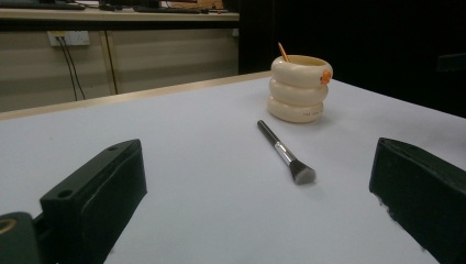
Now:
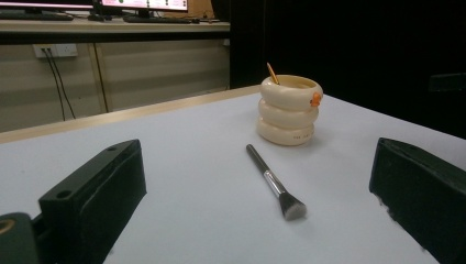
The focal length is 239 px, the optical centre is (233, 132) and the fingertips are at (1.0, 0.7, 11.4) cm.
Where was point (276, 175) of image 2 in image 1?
[286, 146]
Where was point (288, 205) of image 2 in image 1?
[298, 170]
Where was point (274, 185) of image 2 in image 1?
[285, 155]
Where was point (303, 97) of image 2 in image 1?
[314, 74]
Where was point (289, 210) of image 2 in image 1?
[299, 174]
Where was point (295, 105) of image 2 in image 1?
[305, 82]
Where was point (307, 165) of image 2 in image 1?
[316, 140]
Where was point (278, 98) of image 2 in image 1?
[289, 75]
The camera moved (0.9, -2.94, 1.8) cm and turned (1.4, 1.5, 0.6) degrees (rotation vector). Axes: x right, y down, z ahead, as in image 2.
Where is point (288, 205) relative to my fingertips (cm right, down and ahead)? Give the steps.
In image 1: (298, 170)
Lens distortion: small
Without the rotation = (298, 170) rotated by (-1.4, -1.5, -0.6) degrees = (292, 175)
Parallax in y = 175 − 205 = -30 px
Pixels from centre = 175 − 132 = 43 px
Depth = (focal length × move down − pixels from centre × move ahead) / parallax = (239 × (-2.94) − 43 × 1.8) / (-30) = (-702.66 − 77.4) / (-30) = -780.06 / (-30) = 26.0 cm
Right of the camera = (x − centre x) × depth / focal length = (288 − 233) × 26.0 / 239 = 6.0 cm
Down from the camera = (y − centre y) × depth / focal length = (205 − 132) × 26.0 / 239 = 7.9 cm
Offset = (right, down, depth) − fingertips = (6.0, 7.9, 26.0) − (1.0, 0.7, 11.4) = (5.0, 7.2, 14.6) cm
If I closed now, would that point be between the fingertips? no
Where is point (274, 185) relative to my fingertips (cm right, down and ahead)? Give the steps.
In image 1: (285, 155)
Lens distortion: small
Without the rotation = (285, 155) rotated by (-1.4, -1.5, -0.6) degrees = (279, 160)
Parallax in y = 160 − 185 = -25 px
Pixels from centre = 160 − 132 = 28 px
Depth = (focal length × move down − pixels from centre × move ahead) / parallax = (239 × (-2.94) − 28 × 1.8) / (-25) = (-702.66 − 50.4) / (-25) = -753.06 / (-25) = 30.1 cm
Right of the camera = (x − centre x) × depth / focal length = (274 − 233) × 30.1 / 239 = 5.2 cm
Down from the camera = (y − centre y) × depth / focal length = (185 − 132) × 30.1 / 239 = 6.7 cm
Offset = (right, down, depth) − fingertips = (5.2, 6.7, 30.1) − (1.0, 0.7, 11.4) = (4.2, 6.0, 18.7) cm
If I closed now, would that point be between the fingertips? no
